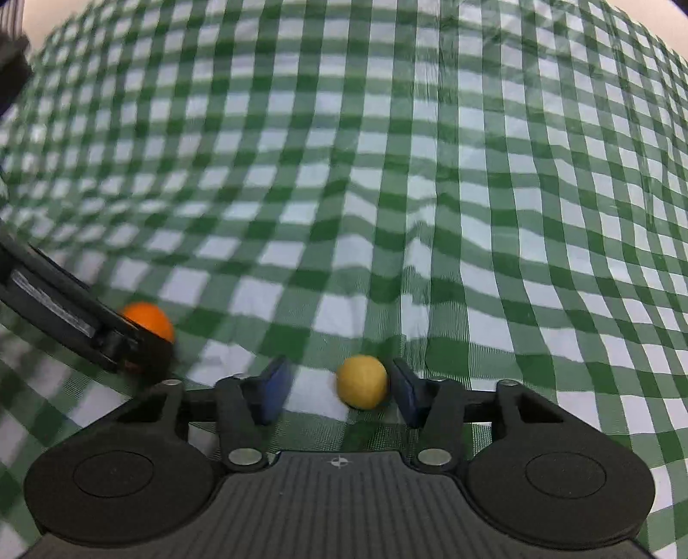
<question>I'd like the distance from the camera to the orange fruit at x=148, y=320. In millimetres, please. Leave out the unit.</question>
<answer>154</answer>
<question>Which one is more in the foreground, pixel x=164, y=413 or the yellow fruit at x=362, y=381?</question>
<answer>pixel x=164, y=413</answer>
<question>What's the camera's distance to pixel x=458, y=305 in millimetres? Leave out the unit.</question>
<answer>204</answer>
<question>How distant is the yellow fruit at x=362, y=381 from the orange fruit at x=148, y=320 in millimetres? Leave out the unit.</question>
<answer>118</answer>
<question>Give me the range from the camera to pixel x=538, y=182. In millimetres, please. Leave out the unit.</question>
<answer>295</answer>
